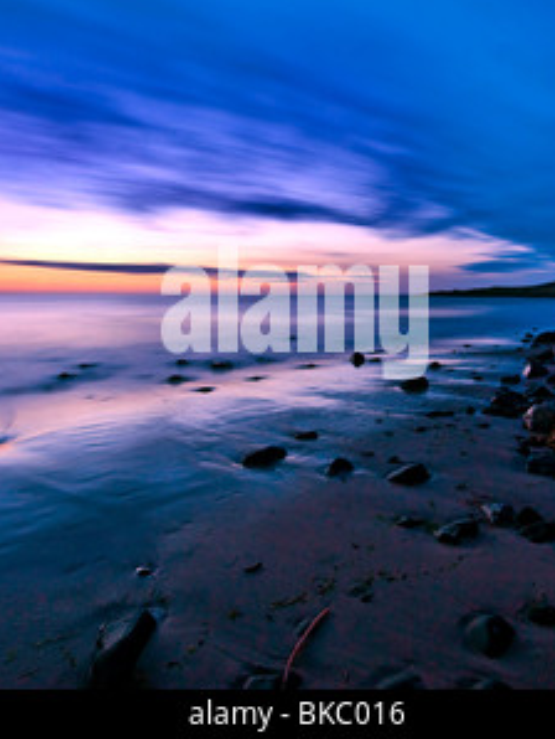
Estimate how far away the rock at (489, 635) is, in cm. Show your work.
Opposite edges: (463, 635), (516, 635)
Physical size ≈ 32.8 cm
Size in the image = 516 − 463 = 53 px
Focal length ≈ 430 px
Depth = focal length × physical size / size in the image = 430 × 32.8 / 53 = 266.1 cm
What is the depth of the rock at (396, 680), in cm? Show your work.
Opposite edges: (374, 684), (423, 682)
Physical size ≈ 28.4 cm
Size in the image = √((423 − 374)² + (684 − 682)²) = 49 px
Depth = focal length × physical size / size in the image = 430 × 28.4 / 49 = 249.2 cm
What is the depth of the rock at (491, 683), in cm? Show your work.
Opposite edges: (471, 684), (509, 684)
Physical size ≈ 20.7 cm
Size in the image = 509 − 471 = 38 px
Depth = focal length × physical size / size in the image = 430 × 20.7 / 38 = 234.2 cm
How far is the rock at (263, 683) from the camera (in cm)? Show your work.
Opposite edges: (243, 681), (281, 681)
Physical size ≈ 22.0 cm
Size in the image = 281 − 243 = 38 px
Depth = focal length × physical size / size in the image = 430 × 22.0 / 38 = 248.9 cm
